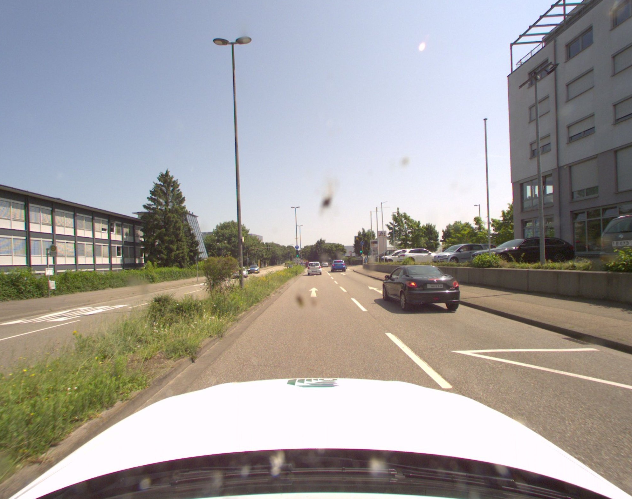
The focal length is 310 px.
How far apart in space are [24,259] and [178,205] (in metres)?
22.6

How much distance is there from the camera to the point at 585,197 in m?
22.0

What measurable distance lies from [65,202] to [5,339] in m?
36.8

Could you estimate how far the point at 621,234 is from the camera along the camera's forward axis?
9.06 metres

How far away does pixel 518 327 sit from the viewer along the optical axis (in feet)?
22.6

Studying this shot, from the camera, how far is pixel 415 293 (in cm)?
862

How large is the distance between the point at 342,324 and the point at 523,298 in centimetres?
683

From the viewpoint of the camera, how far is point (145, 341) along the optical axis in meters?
5.20

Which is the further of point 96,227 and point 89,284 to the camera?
point 96,227

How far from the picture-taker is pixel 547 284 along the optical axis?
423 inches

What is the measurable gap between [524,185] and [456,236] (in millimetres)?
26157

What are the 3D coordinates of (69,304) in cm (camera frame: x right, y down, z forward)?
(-1184, 263, 1435)

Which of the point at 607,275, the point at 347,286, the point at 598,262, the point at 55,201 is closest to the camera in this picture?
the point at 607,275

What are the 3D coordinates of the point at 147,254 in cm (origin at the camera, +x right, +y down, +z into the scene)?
(-2687, 78, 4820)

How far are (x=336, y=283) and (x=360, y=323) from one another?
1395cm

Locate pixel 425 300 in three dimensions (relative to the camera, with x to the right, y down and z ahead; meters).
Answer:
(3.03, 1.40, 8.62)

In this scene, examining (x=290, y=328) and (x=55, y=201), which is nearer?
(x=290, y=328)

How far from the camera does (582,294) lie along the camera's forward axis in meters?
9.41

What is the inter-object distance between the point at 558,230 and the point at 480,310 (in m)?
19.9

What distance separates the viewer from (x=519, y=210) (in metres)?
27.6

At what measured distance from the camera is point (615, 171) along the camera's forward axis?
19931mm

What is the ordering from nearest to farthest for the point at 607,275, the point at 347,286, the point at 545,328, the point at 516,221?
the point at 545,328, the point at 607,275, the point at 347,286, the point at 516,221
